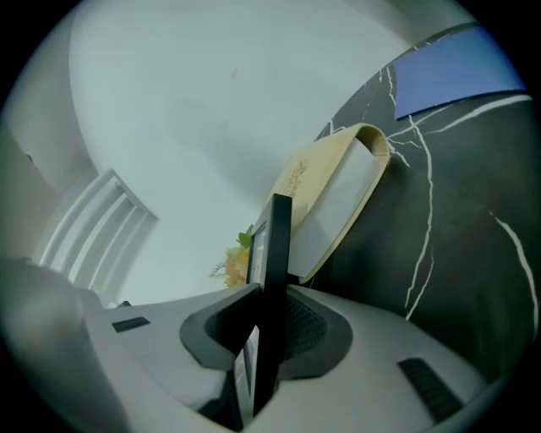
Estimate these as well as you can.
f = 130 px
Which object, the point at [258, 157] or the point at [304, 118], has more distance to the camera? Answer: The farther one is the point at [258, 157].
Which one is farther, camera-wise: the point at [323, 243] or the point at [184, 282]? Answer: The farther one is the point at [184, 282].
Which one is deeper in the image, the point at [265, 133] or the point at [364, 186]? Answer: The point at [265, 133], it's more distant.
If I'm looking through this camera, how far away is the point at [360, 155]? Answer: It's about 0.083 m away.
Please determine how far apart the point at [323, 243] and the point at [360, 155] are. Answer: The distance is about 0.082 m.
